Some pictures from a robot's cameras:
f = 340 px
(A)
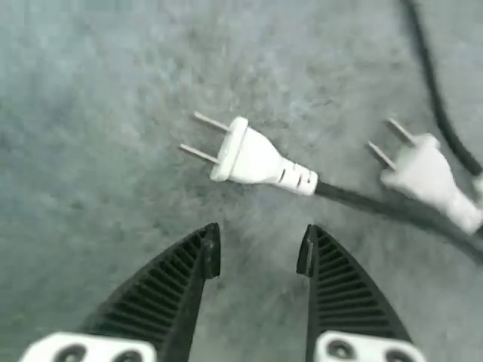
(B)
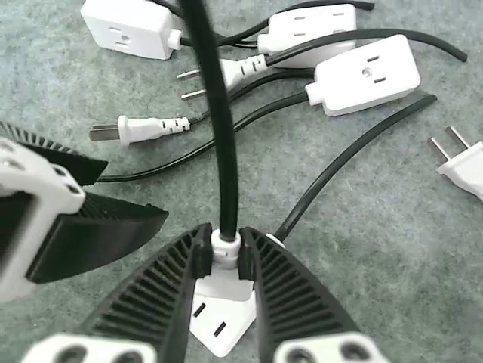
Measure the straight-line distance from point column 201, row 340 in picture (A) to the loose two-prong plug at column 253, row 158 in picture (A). 7.8 cm
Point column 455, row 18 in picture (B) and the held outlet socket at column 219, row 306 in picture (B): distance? 22.9 cm
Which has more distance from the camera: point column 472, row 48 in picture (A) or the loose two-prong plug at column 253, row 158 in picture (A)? point column 472, row 48 in picture (A)
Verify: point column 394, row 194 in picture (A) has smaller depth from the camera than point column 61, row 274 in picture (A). no
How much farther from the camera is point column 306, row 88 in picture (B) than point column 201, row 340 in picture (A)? 5.2 cm
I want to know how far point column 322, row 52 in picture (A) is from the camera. 16.2 cm
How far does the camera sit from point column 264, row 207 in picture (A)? 15.1 cm
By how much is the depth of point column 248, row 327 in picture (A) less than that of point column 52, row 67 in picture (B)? 8.8 cm
